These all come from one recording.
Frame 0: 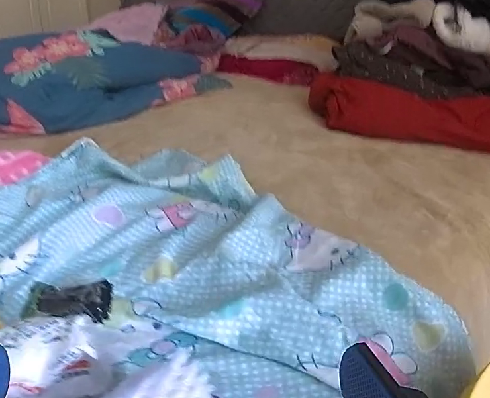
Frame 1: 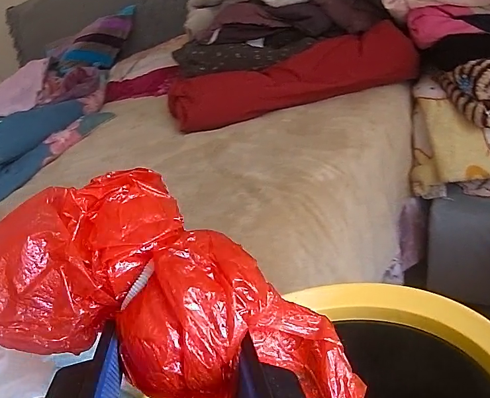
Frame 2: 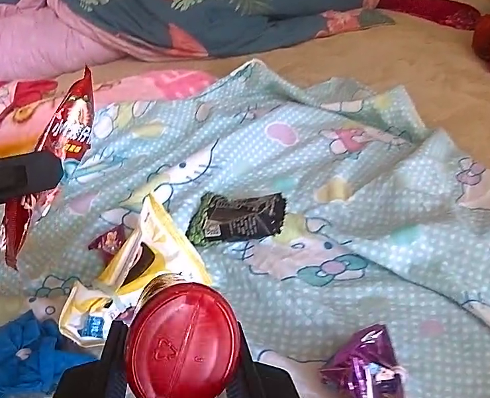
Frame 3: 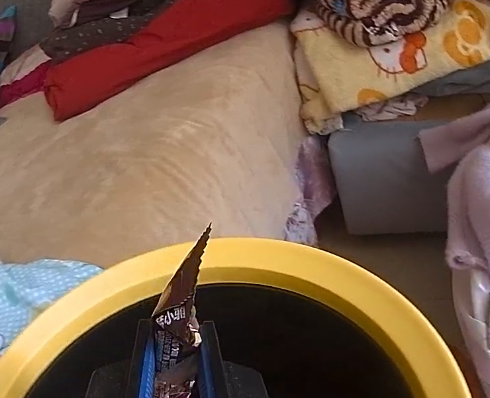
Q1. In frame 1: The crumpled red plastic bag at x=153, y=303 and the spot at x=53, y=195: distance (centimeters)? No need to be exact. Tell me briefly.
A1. Around 5 cm, point to point.

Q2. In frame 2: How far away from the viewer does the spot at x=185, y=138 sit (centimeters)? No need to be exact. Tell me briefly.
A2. 44 cm or so.

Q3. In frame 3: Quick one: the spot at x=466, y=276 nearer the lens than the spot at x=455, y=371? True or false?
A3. False.

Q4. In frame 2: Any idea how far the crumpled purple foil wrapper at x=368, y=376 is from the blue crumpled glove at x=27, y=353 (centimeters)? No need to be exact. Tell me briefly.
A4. Looks like 21 cm.

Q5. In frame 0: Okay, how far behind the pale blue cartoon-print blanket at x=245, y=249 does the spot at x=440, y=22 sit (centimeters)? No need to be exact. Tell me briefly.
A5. Roughly 41 cm farther from the camera.

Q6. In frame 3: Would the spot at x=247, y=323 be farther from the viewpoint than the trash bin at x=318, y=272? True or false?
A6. True.

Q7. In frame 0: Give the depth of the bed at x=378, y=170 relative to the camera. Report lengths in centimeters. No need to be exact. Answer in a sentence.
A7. I'd estimate 60 cm.

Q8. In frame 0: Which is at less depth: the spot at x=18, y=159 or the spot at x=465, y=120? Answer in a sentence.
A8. The spot at x=18, y=159 is closer to the camera.

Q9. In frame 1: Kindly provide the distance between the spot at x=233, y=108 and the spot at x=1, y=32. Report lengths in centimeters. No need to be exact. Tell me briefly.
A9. Around 254 cm.

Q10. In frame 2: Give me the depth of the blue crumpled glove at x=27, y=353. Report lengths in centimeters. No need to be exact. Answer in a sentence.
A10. The depth is 22 cm.

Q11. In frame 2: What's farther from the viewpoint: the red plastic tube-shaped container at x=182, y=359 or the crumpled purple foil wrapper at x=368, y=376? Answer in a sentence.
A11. The crumpled purple foil wrapper is the farther one.

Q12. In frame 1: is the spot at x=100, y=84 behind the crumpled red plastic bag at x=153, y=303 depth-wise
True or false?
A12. True.

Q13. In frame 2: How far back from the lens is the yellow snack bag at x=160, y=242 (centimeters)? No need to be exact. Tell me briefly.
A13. Depth: 26 cm.

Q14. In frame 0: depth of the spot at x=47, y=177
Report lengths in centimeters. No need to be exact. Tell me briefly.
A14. Depth: 52 cm.

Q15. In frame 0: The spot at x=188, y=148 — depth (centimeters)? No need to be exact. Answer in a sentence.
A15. Its depth is about 69 cm.

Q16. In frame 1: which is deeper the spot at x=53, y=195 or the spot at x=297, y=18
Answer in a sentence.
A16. The spot at x=297, y=18 is the farther one.

